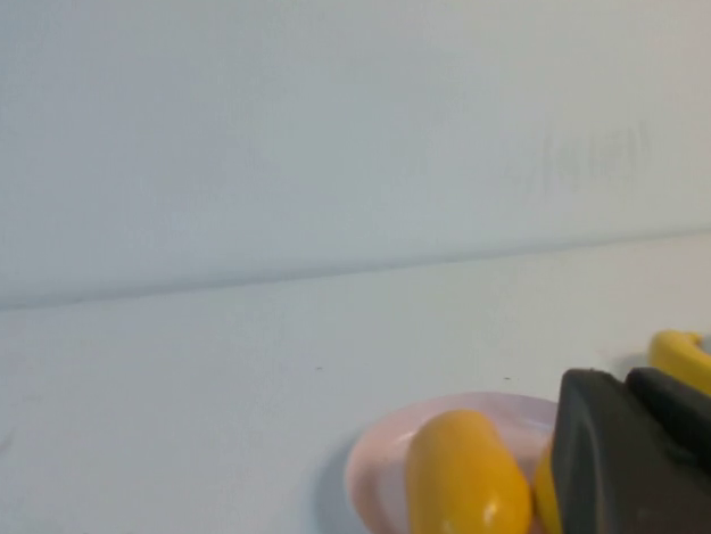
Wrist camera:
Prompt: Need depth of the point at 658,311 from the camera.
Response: 653 mm.

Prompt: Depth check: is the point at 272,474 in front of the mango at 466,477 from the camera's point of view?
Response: No.

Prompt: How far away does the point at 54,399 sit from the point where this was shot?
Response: 559 mm.

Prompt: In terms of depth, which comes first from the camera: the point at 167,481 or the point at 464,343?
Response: The point at 167,481.

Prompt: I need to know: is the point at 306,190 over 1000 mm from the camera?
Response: No.

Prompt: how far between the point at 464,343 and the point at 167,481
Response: 283 mm.

